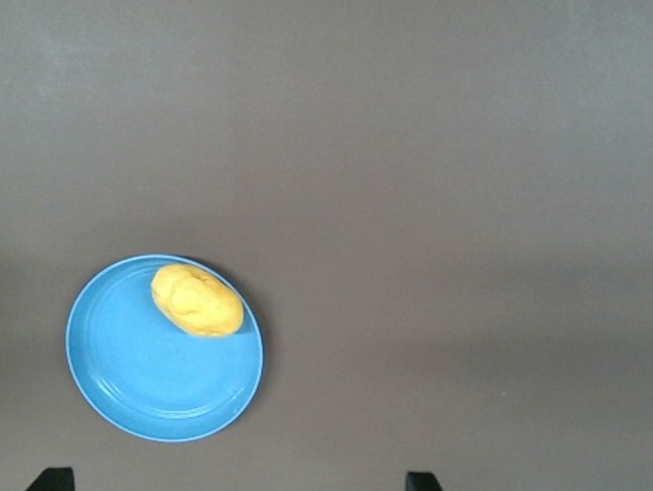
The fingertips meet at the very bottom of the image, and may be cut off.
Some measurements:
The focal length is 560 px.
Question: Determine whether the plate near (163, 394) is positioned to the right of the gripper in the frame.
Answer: No

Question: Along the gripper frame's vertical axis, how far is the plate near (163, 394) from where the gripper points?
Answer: Down 10.8 cm

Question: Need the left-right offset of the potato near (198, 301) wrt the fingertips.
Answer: Left 6.1 cm

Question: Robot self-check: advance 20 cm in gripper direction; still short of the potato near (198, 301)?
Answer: Yes

